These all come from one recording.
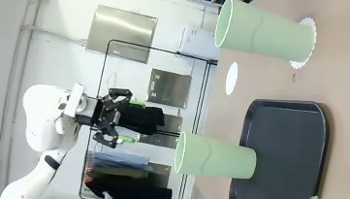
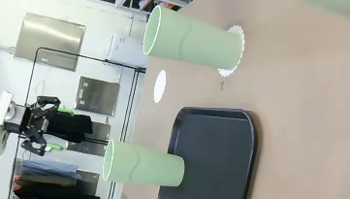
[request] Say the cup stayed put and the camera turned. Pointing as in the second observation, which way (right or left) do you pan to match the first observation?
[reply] left
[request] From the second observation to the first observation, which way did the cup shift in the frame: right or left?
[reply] right
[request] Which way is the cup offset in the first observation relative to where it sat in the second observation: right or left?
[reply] right
